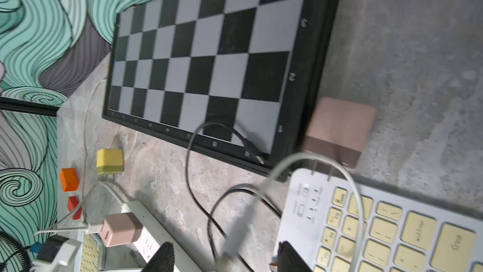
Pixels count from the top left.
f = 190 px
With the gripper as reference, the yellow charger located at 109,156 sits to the left.
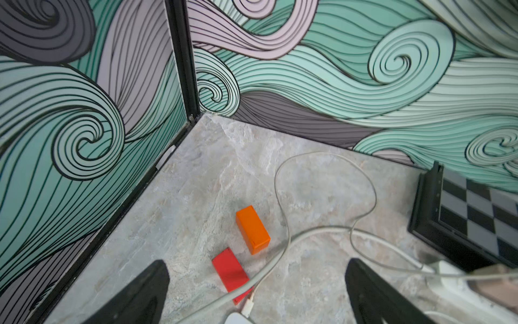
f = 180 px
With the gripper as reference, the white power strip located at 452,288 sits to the right.
